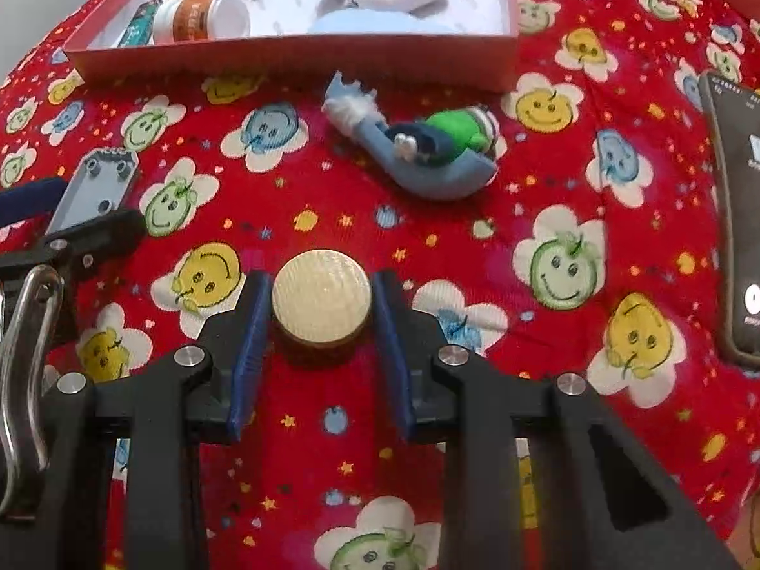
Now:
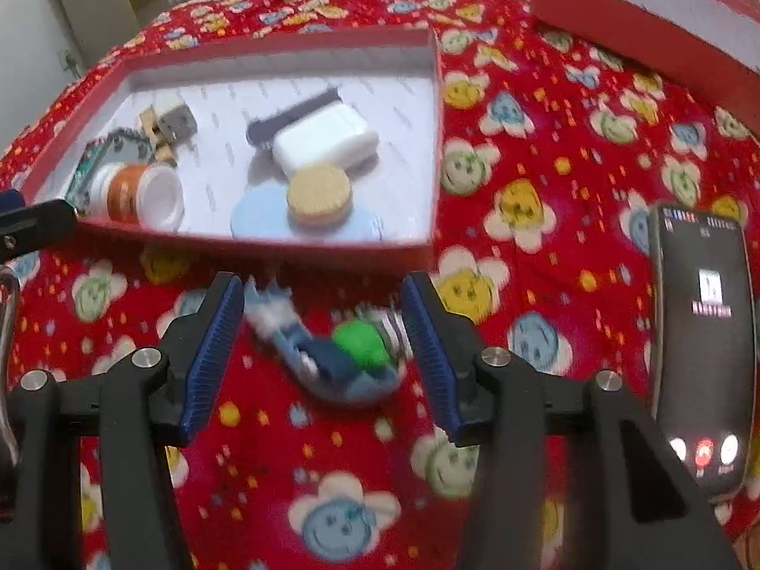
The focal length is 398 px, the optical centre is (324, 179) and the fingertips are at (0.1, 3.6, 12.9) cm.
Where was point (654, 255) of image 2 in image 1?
[708, 112]
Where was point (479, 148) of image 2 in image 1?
[541, 3]
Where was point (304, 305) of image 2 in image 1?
[388, 107]
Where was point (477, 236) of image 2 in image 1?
[550, 66]
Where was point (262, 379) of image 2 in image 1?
[342, 180]
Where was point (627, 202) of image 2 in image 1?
[678, 64]
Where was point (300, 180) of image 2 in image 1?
[375, 4]
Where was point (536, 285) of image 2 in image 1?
[610, 108]
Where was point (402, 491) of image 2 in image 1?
[505, 301]
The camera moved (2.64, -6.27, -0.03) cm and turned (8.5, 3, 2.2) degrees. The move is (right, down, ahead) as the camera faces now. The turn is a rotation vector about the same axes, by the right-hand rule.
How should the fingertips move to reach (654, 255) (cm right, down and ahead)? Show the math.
In image 1: (708, 112)
Lens distortion: too large to triangulate
Estimated depth ≈ 15.0 cm
Right of the camera ≈ 17.0 cm
Down from the camera ≈ 3.9 cm
Offset = (right, down, depth) - fingertips = (17.0, 3.9, 15.0) - (0.1, 3.6, 12.9) = (16.9, 0.3, 2.1) cm
If I closed now, would that point be between the fingertips? no
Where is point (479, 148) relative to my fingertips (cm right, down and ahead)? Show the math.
In image 1: (541, 3)
Lens distortion: too large to triangulate
Estimated depth ≈ 21.7 cm
Right of the camera ≈ 8.9 cm
Down from the camera ≈ -1.8 cm
Offset = (right, down, depth) - fingertips = (8.9, -1.8, 21.7) - (0.1, 3.6, 12.9) = (8.8, -5.4, 8.8) cm
If I closed now, would that point be between the fingertips? no
